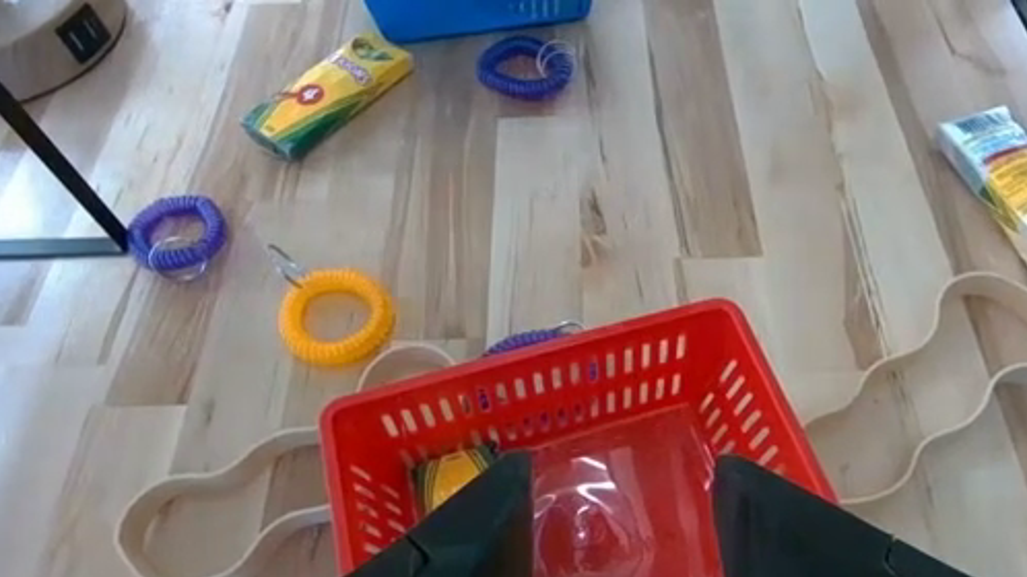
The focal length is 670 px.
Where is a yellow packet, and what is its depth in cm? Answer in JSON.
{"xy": [343, 83], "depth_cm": 36.7}
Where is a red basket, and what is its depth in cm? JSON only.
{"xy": [654, 384], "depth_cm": 26.9}
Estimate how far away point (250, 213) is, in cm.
34.7
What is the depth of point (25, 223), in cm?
34.8
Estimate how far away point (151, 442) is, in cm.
28.7
